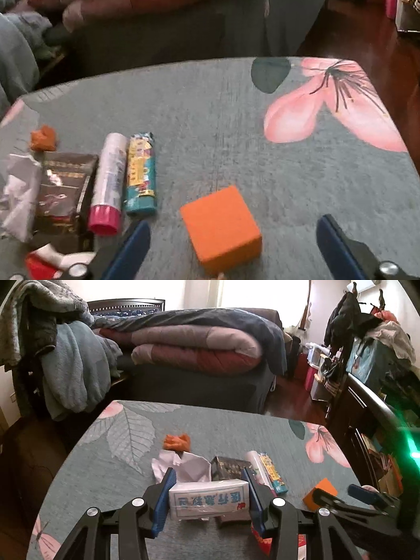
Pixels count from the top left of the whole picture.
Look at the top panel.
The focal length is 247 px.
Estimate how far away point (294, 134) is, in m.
0.206
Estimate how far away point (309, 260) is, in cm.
13.9
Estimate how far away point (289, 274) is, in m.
0.135
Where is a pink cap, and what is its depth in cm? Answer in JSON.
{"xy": [105, 220], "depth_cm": 14.6}
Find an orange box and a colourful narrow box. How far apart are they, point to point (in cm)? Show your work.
Orange box: pixel (221, 233), depth ≈ 12.1 cm
Colourful narrow box: pixel (141, 179), depth ≈ 17.6 cm
Difference in the image plane ≈ 6.7 cm
Depth difference = 17.6 - 12.1 = 5.5 cm
Distance = sqrt(difference in the image plane^2 + depth difference^2) = sqrt(6.7^2 + 5.5^2) = 8.7 cm
